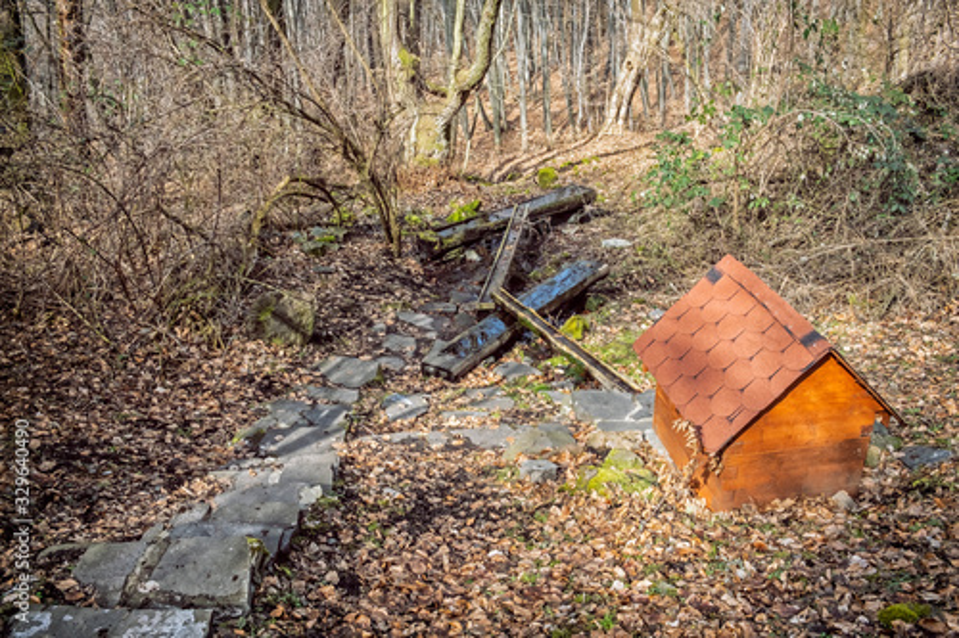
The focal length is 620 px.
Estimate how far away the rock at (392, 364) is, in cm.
719.7
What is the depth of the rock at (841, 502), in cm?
394.3
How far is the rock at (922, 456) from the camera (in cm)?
437.1
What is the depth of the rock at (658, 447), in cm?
484.0
